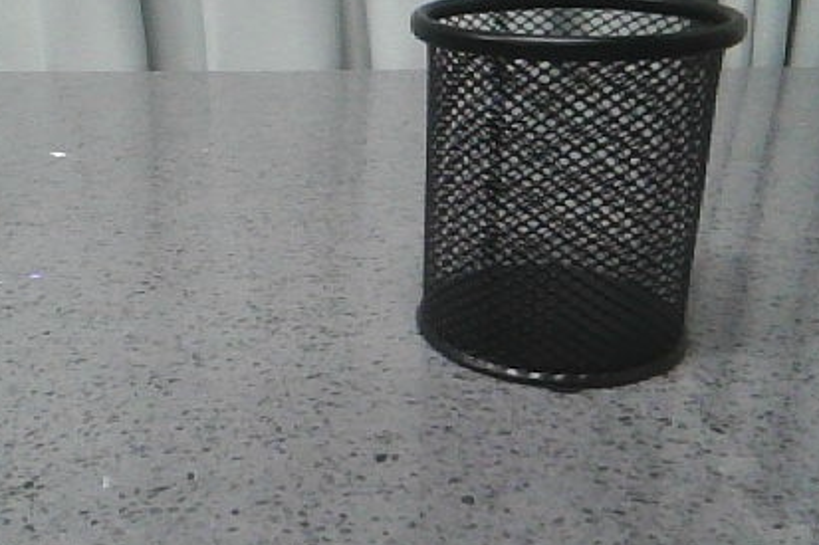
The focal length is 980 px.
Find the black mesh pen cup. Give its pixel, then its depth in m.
(568, 175), 0.249 m
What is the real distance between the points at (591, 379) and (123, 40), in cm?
49.2
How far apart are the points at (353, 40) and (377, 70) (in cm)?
4.4
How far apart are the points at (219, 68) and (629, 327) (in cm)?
47.4
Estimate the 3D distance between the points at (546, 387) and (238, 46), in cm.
46.0
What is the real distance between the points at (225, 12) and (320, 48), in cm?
6.9
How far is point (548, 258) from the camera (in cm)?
25.7
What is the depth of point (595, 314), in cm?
26.1
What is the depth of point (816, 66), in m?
0.69
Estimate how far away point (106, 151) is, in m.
0.69
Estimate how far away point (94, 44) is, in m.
0.66
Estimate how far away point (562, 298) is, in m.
0.26
